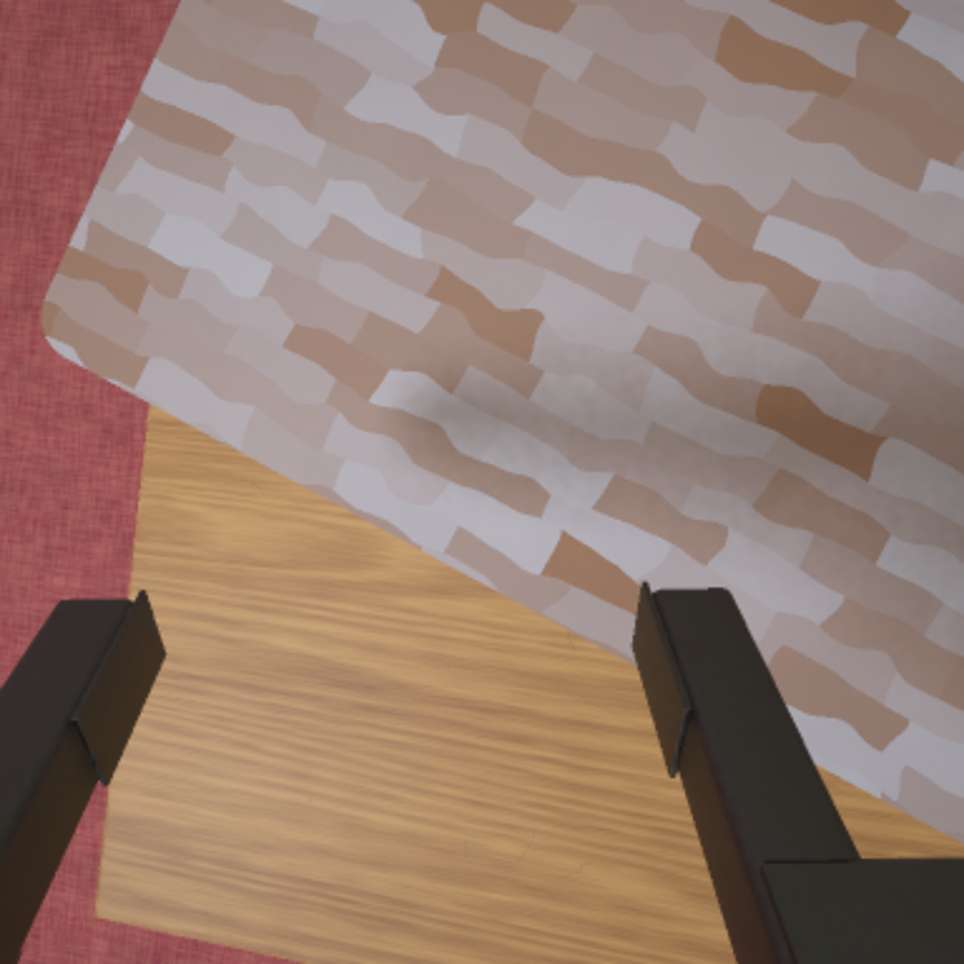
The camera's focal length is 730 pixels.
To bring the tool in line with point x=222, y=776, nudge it left.
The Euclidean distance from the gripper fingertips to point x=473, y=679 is 7.0 cm.
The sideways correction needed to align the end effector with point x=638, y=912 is 5.3 cm right.
